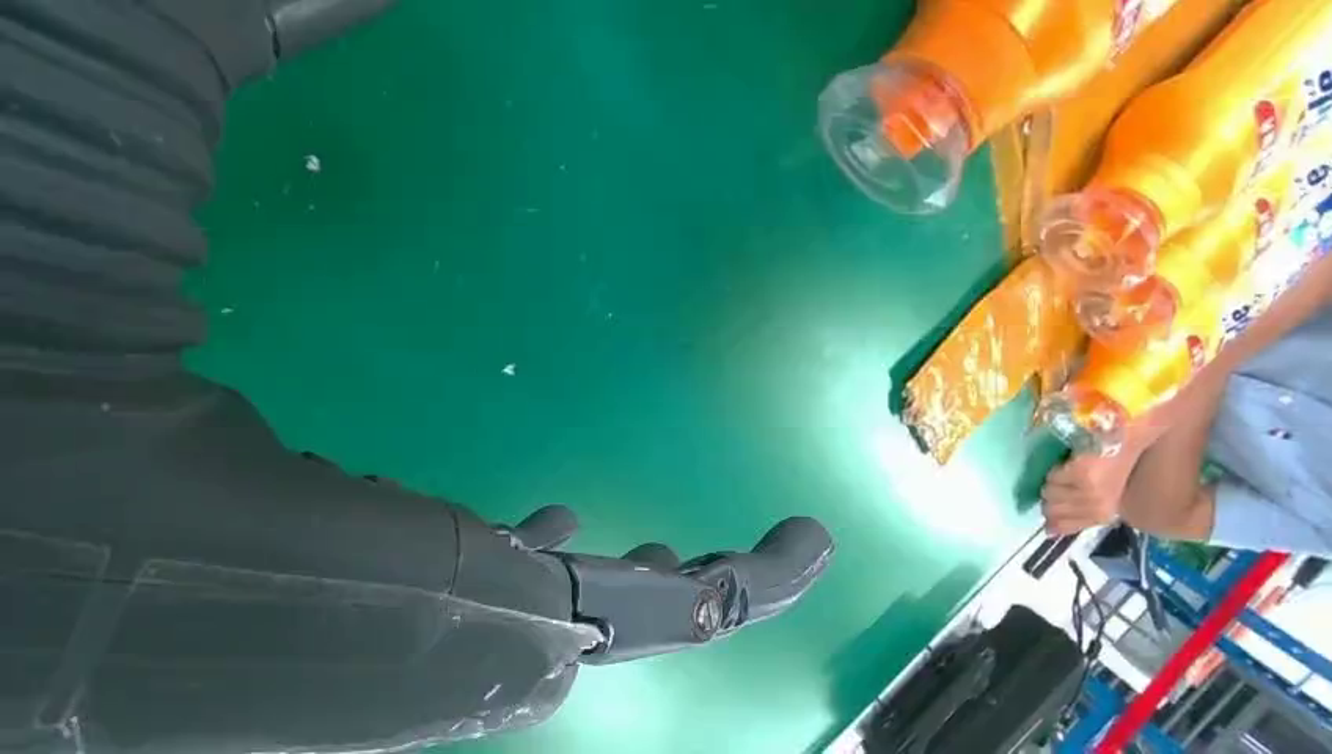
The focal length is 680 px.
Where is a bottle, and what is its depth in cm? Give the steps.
Position in the image: (1213, 124)
Edges: (1153, 87), (1238, 190)
Span in pixels = √((1238 - 1153)² + (190 - 87)²) = 134 px
Actual span ≈ 7.2 cm
Distance from the camera = focal length × actual span / span in pixels = 680 × 7.2 / 134 = 36.5 cm
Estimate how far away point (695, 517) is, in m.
0.389
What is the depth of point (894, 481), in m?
0.507
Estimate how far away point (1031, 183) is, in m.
0.393
